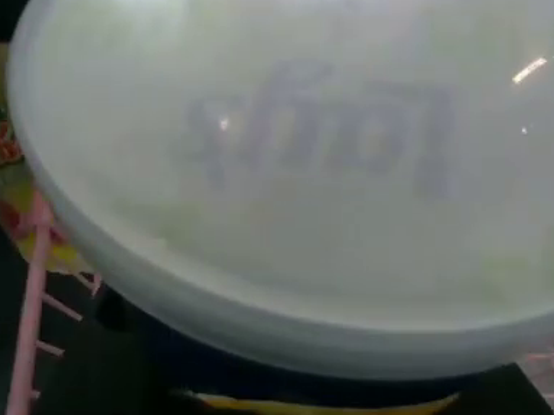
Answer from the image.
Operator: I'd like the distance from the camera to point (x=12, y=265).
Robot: approx. 43.5 centimetres
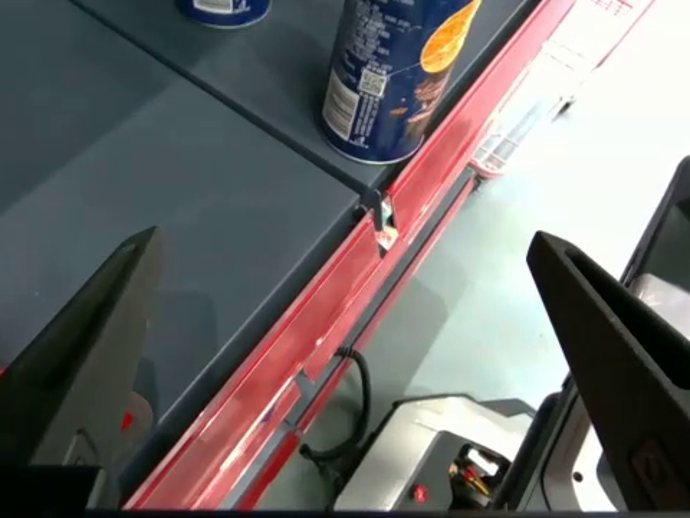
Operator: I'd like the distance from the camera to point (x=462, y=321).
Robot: approx. 127.0 centimetres
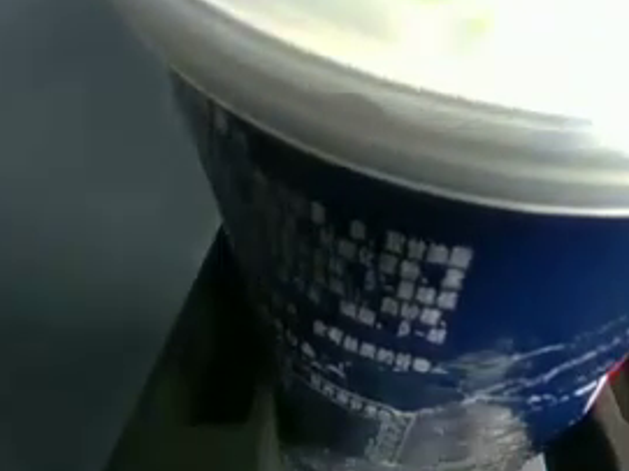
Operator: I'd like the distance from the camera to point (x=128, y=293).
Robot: approx. 25.6 centimetres
